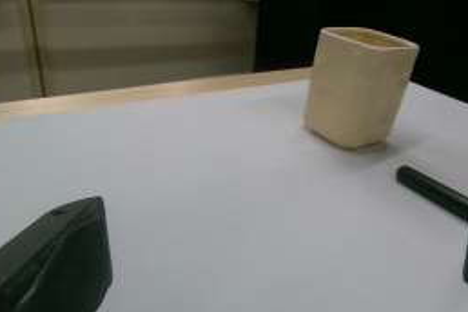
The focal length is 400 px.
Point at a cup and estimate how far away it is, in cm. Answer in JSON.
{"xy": [365, 57], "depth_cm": 36.1}
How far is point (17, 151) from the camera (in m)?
0.334
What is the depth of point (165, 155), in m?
0.360
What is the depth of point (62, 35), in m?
1.342
